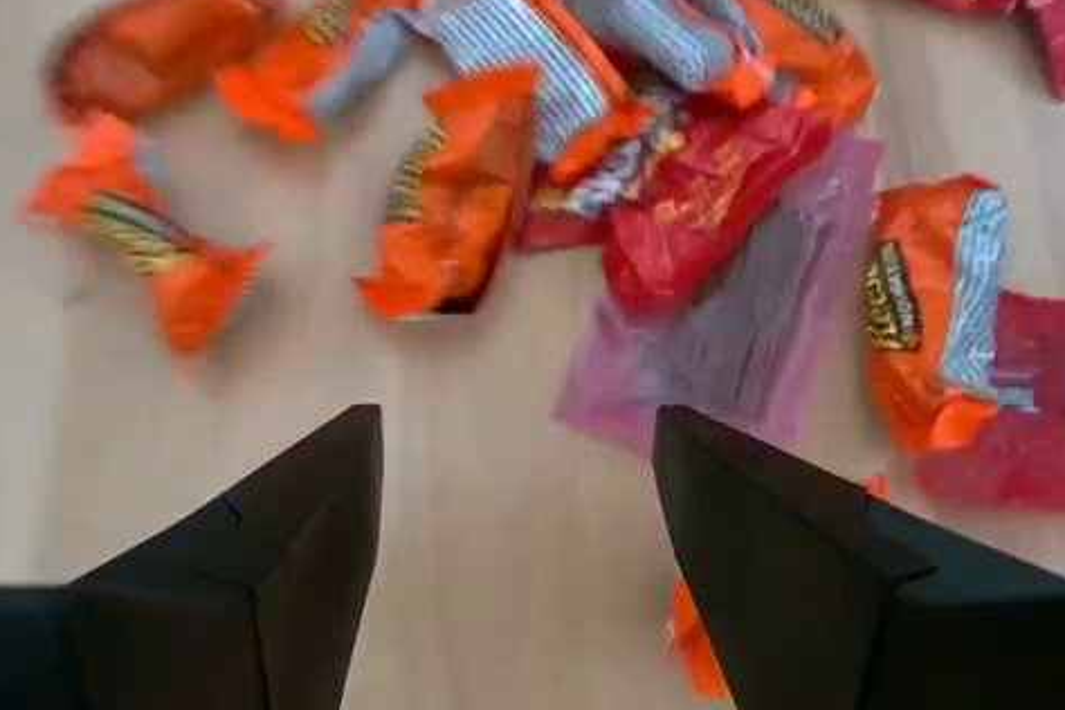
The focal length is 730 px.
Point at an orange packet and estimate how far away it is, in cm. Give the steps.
Position in the image: (454, 194)
Endpoints: (409, 317), (503, 69)
Size in the image = √((503 − 409)² + (317 − 69)²) = 265 px
Physical size ≈ 7.2 cm
Distance from the camera = focal length × physical size ÷ size in the image = 730 × 7.2 ÷ 265 = 19.8 cm
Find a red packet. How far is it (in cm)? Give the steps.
Position in the image: (715, 183)
Endpoints: (611, 290), (780, 103)
Size in the image = √((780 − 611)² + (290 − 103)²) = 252 px
Physical size ≈ 7.4 cm
Distance from the camera = focal length × physical size ÷ size in the image = 730 × 7.4 ÷ 252 = 21.4 cm
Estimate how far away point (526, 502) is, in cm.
19.0
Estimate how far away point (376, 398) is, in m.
0.197
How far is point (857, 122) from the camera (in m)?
0.218
